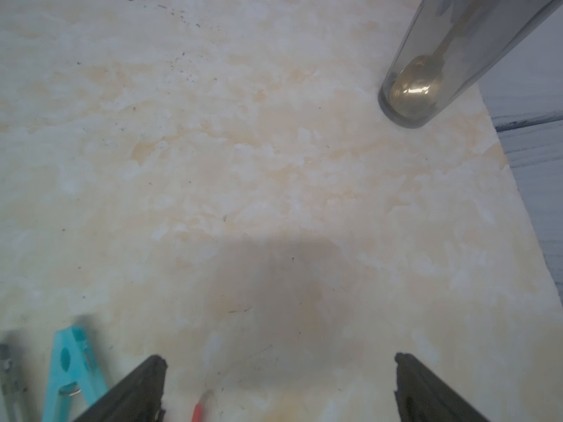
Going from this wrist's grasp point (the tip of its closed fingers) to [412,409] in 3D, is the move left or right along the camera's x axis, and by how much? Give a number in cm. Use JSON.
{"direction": "right", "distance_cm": 4.4}

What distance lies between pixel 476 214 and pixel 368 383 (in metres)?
0.170

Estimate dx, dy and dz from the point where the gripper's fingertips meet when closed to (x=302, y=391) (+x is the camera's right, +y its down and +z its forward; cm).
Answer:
(1.2, 5.1, 5.0)

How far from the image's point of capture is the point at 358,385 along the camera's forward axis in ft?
0.491

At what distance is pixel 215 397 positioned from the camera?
0.446 feet

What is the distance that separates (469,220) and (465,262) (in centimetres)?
3.8

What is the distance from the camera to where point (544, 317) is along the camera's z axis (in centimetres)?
18.8

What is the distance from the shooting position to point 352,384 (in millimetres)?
149

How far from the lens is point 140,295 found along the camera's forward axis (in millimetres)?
148

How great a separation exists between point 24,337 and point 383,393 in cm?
21.7

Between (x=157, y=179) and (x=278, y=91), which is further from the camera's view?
(x=278, y=91)

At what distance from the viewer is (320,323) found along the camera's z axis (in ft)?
0.523

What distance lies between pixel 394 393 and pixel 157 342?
0.504ft

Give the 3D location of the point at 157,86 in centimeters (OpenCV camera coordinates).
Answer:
(-10.6, -9.9, 20.6)

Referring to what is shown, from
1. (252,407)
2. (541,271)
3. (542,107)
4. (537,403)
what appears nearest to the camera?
(252,407)

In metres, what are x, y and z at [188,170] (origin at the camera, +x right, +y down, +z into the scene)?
(-0.072, -0.028, 0.183)

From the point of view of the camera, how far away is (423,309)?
0.174 meters

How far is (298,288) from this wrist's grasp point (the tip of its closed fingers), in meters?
0.073

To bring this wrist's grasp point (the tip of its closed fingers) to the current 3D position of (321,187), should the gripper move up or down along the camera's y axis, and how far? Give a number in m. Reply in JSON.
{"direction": "up", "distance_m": 0.072}

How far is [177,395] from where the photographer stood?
0.133m

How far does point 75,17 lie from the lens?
8.57 inches

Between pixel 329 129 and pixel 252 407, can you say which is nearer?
pixel 252 407

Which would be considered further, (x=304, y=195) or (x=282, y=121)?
(x=282, y=121)

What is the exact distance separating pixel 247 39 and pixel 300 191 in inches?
6.41

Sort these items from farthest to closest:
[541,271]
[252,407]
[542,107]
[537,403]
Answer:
[542,107] → [541,271] → [537,403] → [252,407]

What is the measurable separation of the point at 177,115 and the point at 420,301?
237mm

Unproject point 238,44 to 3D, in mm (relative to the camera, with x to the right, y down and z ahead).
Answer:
(-42, -153, 240)
